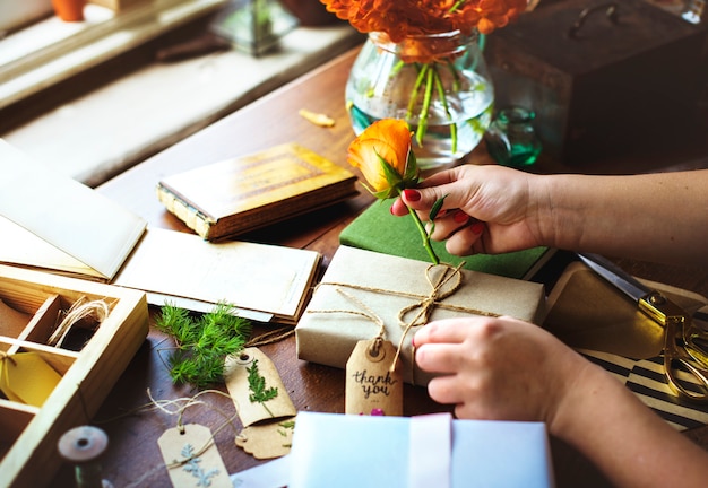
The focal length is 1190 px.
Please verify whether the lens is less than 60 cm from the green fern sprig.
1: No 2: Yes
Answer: 1
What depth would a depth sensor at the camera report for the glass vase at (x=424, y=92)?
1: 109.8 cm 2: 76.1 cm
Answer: 1
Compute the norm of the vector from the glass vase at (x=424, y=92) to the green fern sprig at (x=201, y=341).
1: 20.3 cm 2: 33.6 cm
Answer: 2
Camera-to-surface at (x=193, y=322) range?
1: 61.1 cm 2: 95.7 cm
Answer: 2
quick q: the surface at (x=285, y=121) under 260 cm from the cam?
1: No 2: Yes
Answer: 2
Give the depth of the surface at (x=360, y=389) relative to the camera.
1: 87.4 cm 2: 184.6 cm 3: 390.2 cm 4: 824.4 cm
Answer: 1
